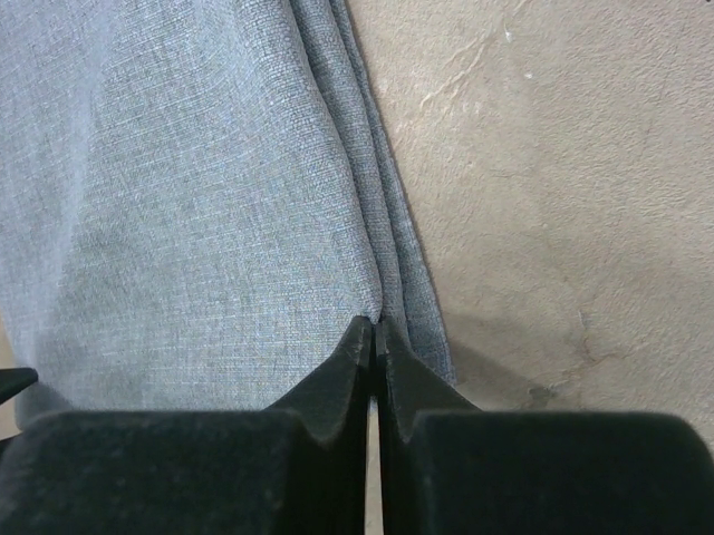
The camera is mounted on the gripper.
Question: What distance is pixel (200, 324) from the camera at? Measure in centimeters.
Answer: 20.0 cm

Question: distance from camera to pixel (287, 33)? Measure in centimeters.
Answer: 14.7 cm

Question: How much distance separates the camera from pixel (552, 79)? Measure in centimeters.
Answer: 12.4 cm

